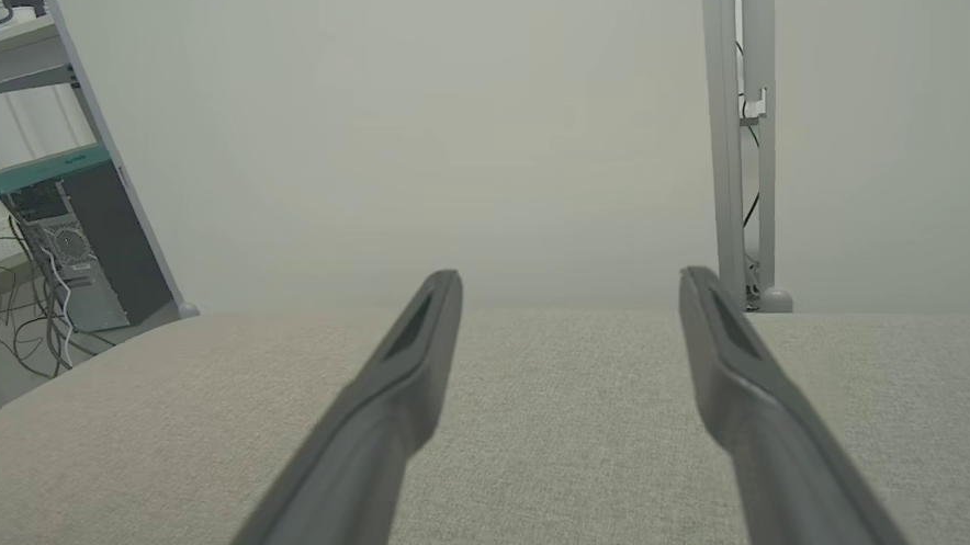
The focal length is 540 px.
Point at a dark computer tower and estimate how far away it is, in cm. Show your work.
Pixel: (83, 234)
Edges: (57, 178), (123, 326)
Apparent size = √((123 - 57)² + (326 - 178)²) = 162 px
Real size ≈ 41.0 cm
Depth = focal length · real size / apparent size = 540 · 41.0 / 162 = 136.7 cm
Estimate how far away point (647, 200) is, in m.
0.714
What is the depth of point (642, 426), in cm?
32.7
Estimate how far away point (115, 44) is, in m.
0.812
